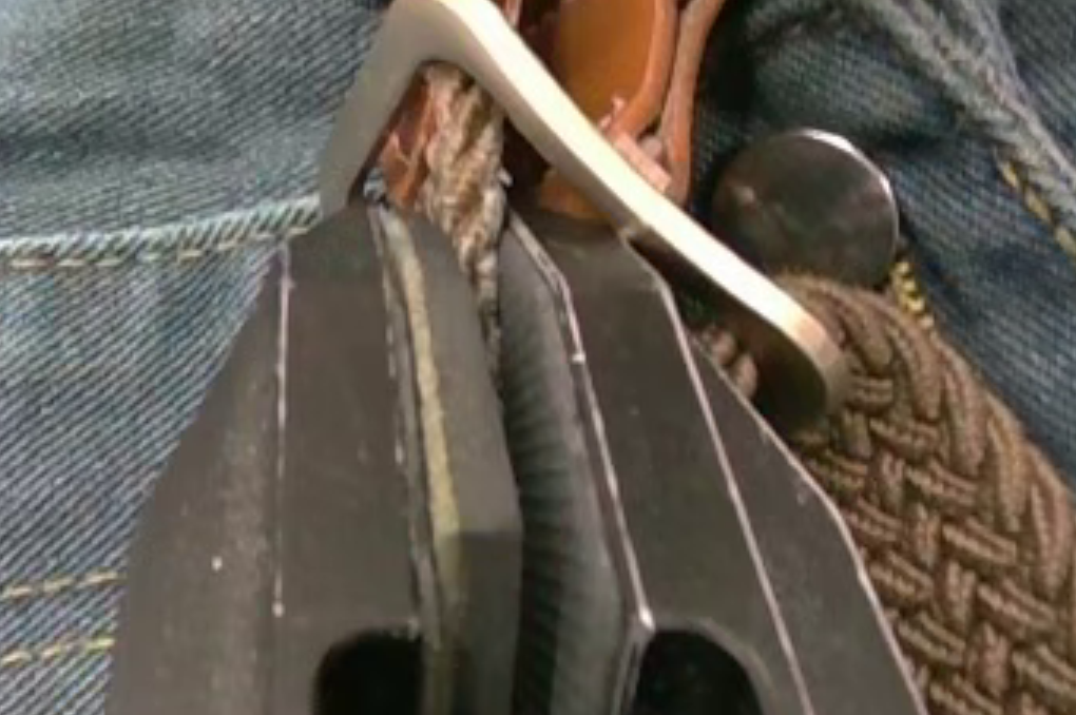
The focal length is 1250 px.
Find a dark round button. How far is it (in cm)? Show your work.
Position in the image: (805, 204)
Opposite edges: (718, 191), (896, 215)
Span in the image = √((896 − 718)² + (215 − 191)²) = 180 px
True span ≈ 1.4 cm
Depth = focal length × true span / span in the image = 1250 × 1.4 / 180 = 9.7 cm
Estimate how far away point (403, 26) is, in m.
0.093
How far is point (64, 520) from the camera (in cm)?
10.5
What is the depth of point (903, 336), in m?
0.082
